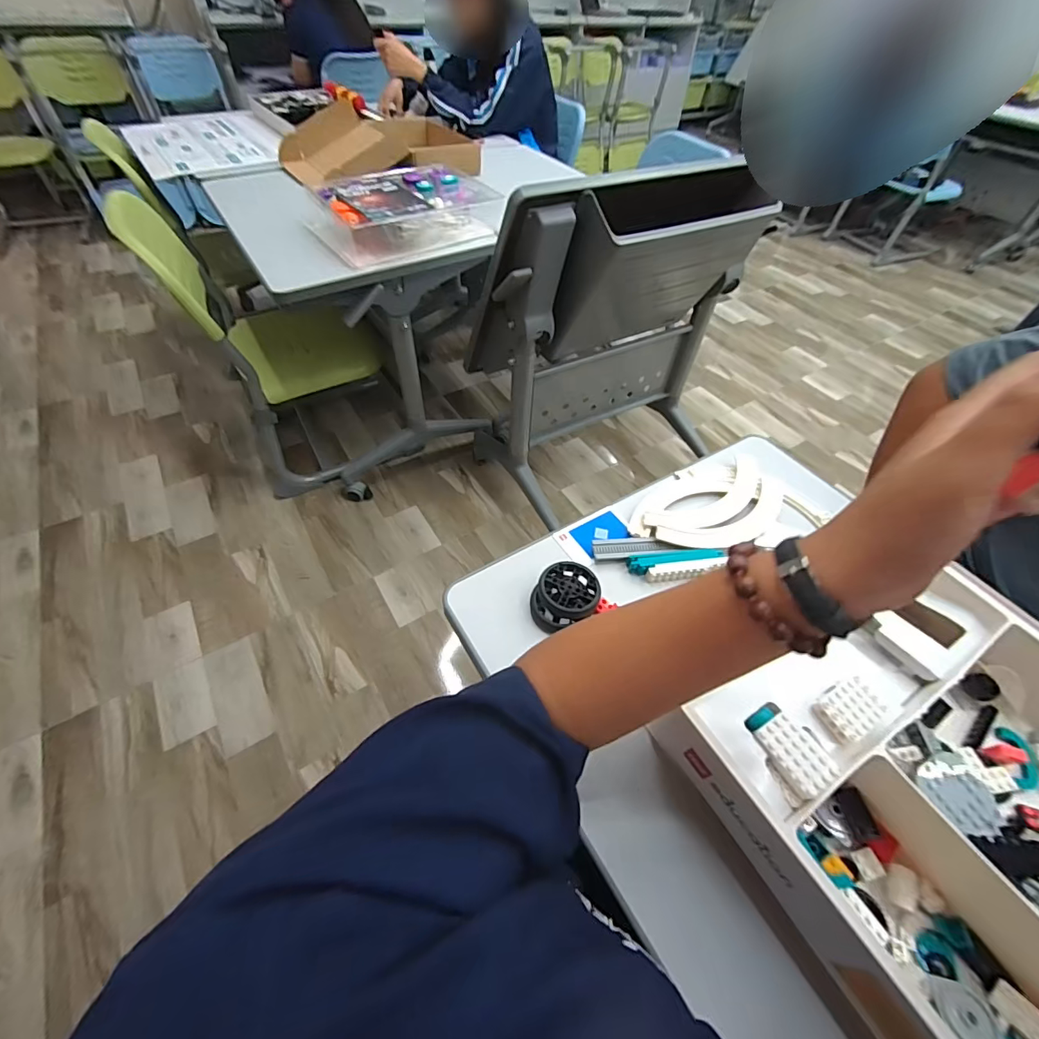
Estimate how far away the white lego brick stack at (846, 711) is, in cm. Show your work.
Edge pixels: (831, 685), (871, 735)
Physical size ≈ 4.6 cm
Size in the image = √((871 - 831)² + (735 - 685)²) = 64 px
Focal length ≈ 460 px
Distance = focal length × physical size / size in the image = 460 × 4.6 / 64 = 33.1 cm
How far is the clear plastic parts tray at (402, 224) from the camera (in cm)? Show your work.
Edge pixels: (317, 239), (496, 192)
Physical size ≈ 40.4 cm
Size in the image = √((496 - 317)² + (239 - 192)²) = 185 px
Distance = focal length × physical size / size in the image = 460 × 40.4 / 185 = 100.5 cm
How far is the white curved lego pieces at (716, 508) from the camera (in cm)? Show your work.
Edge pixels: (630, 529), (783, 487)
Physical size ≈ 18.3 cm
Size in the image = √((783 - 630)² + (529 - 487)²) = 159 px
Distance = focal length × physical size / size in the image = 460 × 18.3 / 159 = 52.9 cm
